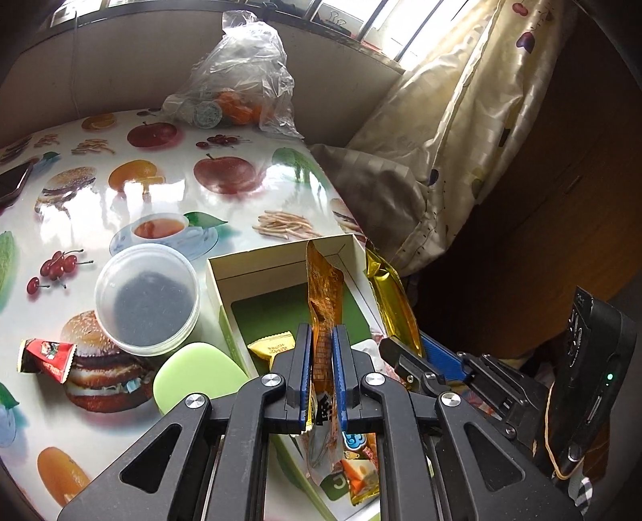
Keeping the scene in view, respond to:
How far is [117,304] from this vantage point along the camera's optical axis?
10.3cm

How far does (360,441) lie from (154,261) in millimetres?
185

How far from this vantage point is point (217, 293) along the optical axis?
0.156 m

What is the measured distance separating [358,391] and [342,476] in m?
0.144

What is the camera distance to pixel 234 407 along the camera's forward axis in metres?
0.064

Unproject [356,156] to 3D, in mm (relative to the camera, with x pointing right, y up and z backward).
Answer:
(90, 273, -547)

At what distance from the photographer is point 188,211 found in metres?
0.226

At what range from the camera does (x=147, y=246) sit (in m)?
0.128

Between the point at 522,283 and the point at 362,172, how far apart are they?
639 mm

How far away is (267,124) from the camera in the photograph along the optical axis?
1.059 ft

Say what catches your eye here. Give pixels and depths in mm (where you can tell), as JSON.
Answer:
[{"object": "red wrapped sweet", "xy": [46, 357]}, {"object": "clear plastic bag", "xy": [241, 76]}, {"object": "open cardboard box", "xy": [257, 277], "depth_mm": 215}, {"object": "orange snack pouch", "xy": [325, 293], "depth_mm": 128}, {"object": "dark phone", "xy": [14, 182]}, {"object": "pale green oval case", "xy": [197, 377], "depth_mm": 102}]

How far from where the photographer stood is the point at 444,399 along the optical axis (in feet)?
0.211

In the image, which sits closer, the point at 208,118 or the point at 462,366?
the point at 462,366

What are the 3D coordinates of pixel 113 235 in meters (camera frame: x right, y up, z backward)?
(-0.197, 0.032, -0.173)

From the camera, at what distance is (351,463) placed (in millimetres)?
137

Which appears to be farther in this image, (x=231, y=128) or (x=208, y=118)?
(x=231, y=128)

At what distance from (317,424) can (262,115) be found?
0.377 metres

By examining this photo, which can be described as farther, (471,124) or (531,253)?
(531,253)
